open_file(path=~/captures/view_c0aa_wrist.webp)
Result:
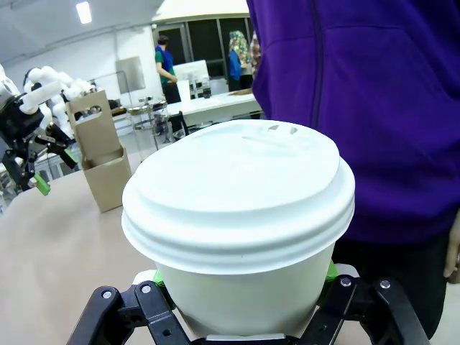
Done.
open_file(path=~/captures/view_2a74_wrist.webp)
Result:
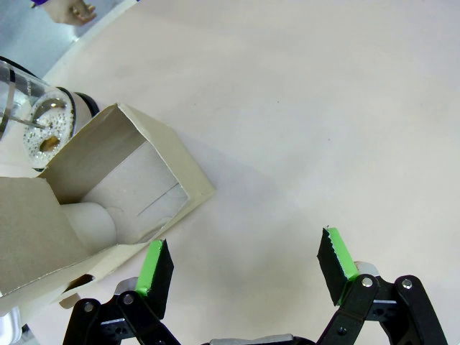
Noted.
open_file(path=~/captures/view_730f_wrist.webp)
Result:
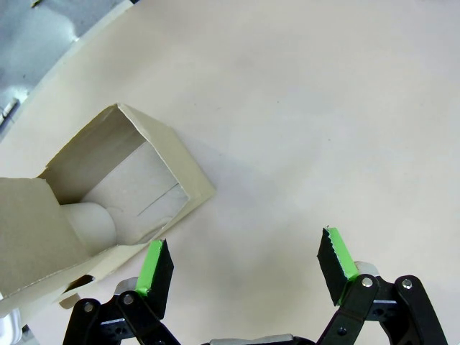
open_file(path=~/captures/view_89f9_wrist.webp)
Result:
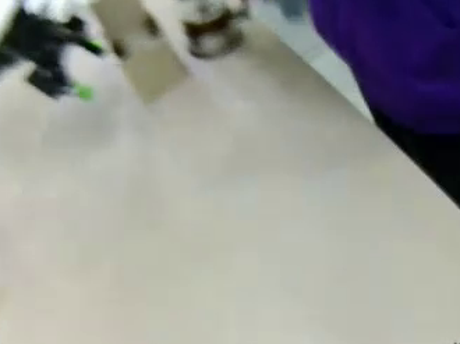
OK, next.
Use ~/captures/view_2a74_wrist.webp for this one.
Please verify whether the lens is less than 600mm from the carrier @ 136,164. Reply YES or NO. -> YES.
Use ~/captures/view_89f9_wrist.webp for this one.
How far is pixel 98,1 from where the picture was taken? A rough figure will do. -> 779mm.
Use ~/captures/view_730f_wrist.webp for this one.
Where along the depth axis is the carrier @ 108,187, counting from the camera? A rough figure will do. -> 266mm.
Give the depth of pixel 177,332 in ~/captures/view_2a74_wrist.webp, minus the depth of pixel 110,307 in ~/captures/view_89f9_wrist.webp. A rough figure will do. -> -360mm.
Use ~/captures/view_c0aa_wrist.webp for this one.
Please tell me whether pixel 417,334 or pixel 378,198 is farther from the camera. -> Pixel 378,198.
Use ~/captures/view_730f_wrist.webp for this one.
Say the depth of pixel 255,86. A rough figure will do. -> 245mm.
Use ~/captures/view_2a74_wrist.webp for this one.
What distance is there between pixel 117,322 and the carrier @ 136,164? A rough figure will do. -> 194mm.
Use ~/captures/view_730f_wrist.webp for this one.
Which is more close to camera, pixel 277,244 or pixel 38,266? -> Pixel 38,266.
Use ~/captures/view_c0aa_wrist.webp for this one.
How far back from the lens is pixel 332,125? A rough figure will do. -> 242mm.
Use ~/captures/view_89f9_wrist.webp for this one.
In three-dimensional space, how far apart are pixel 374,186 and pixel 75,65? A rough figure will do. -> 676mm.
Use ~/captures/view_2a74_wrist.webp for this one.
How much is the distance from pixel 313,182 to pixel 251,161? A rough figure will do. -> 62mm.
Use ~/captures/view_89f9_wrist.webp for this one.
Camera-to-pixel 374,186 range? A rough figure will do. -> 610mm.
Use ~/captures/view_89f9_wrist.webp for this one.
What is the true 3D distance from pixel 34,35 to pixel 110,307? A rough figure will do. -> 387mm.
